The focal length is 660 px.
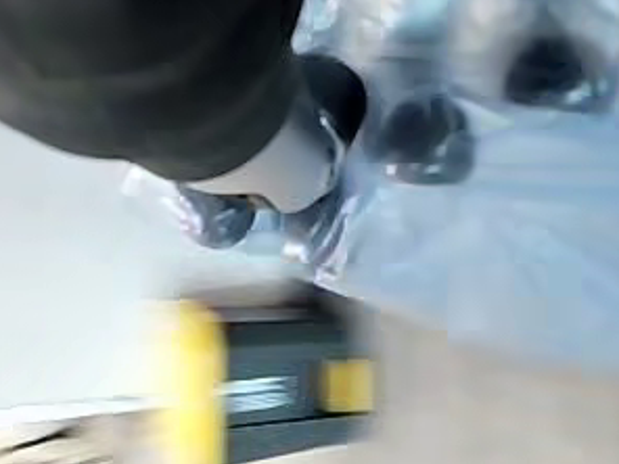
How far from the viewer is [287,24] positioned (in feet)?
0.248

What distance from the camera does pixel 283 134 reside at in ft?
0.310

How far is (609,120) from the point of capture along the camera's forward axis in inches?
6.16

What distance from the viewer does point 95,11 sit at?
4.9 centimetres

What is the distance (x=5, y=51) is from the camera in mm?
50

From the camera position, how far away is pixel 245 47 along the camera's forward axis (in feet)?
0.219
